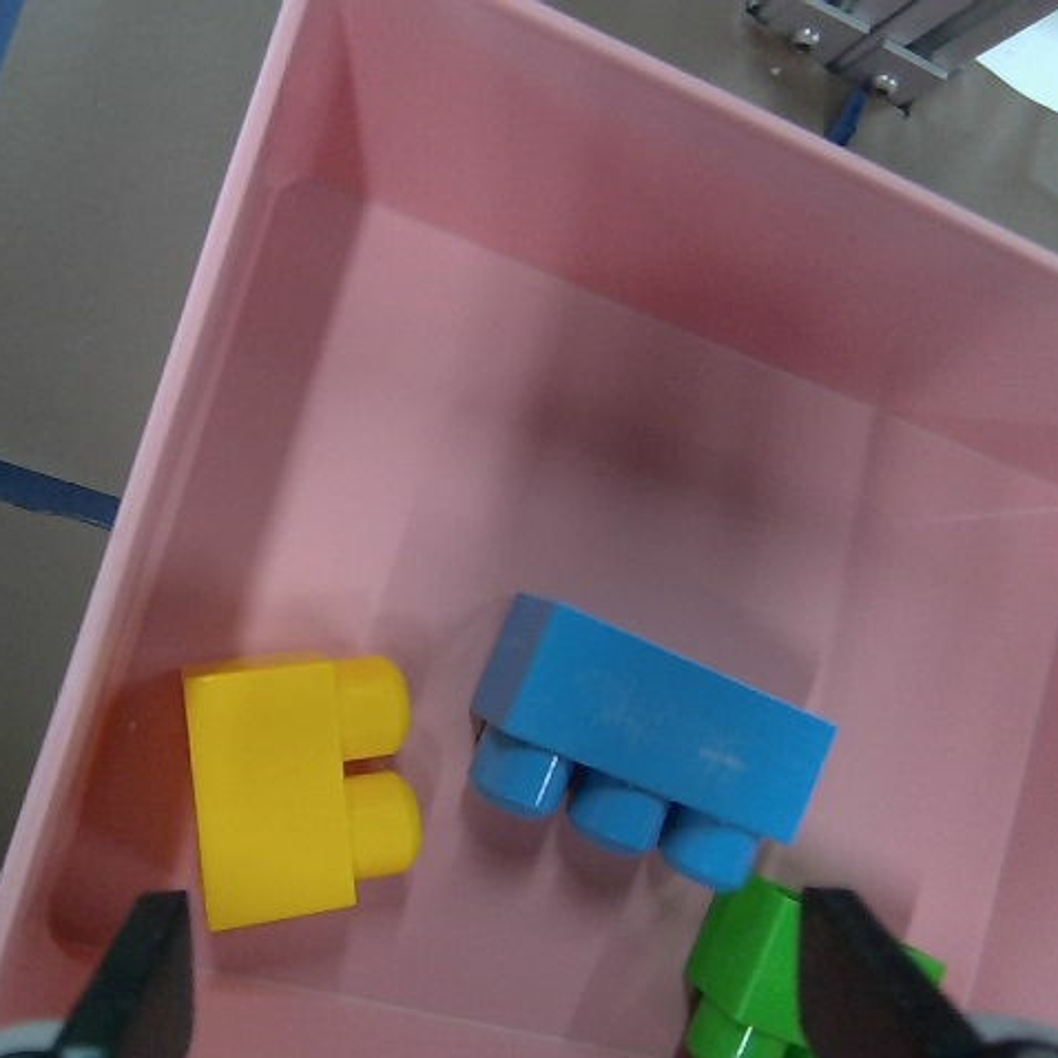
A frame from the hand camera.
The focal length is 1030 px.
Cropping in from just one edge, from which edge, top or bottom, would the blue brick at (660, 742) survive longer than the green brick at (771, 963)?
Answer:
bottom
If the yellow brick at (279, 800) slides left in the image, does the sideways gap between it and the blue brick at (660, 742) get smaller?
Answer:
no
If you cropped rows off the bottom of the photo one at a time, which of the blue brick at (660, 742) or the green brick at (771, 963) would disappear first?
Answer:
the green brick
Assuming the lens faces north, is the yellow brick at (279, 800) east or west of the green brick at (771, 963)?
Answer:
west
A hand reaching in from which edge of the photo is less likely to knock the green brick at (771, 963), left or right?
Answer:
left
